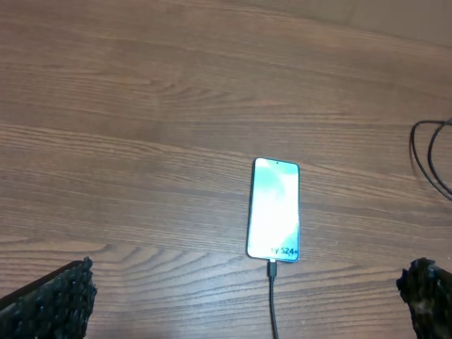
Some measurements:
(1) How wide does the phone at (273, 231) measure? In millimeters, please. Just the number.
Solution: 75
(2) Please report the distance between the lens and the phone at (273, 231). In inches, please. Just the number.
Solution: 17.8
